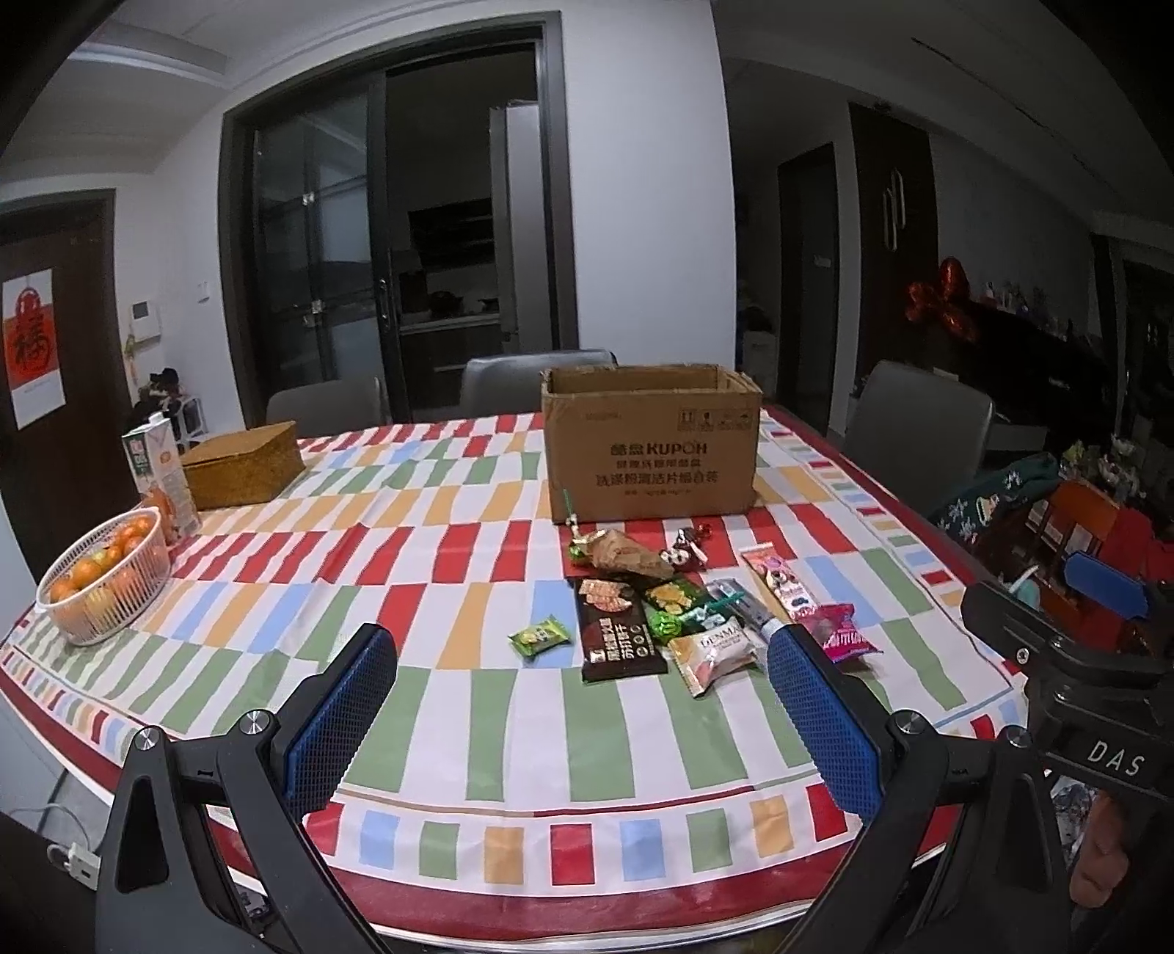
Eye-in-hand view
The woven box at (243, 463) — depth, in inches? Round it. 23
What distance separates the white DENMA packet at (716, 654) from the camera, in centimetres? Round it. 30
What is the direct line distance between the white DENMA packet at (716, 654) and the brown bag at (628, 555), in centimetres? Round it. 12
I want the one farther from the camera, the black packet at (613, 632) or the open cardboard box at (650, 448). open cardboard box
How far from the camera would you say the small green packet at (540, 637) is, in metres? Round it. 0.34
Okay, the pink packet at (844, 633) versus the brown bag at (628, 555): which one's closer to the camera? pink packet
